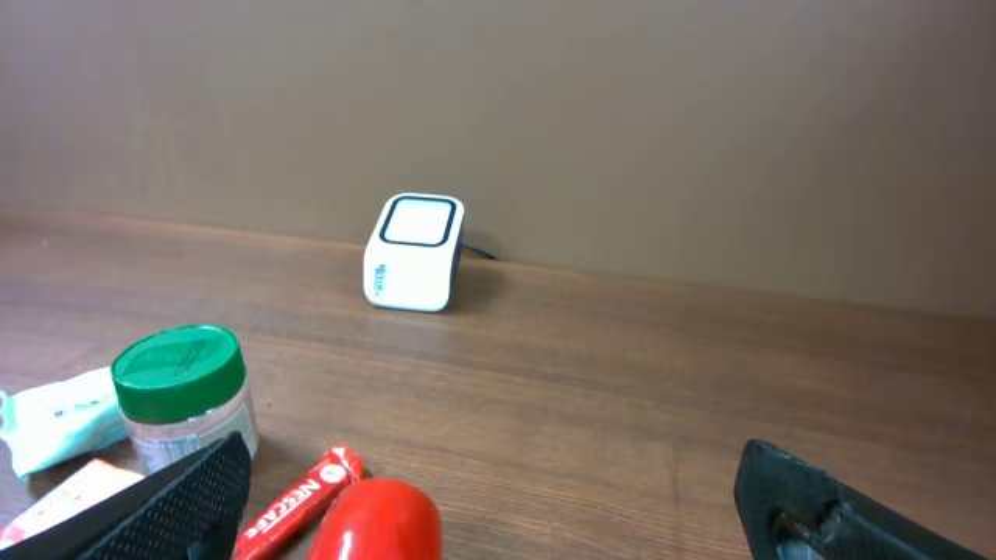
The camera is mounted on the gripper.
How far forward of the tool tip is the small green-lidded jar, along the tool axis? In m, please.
0.156
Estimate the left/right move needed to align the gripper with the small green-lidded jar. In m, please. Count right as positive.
-0.174
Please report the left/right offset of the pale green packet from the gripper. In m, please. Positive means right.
-0.270
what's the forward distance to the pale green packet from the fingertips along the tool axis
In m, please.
0.174
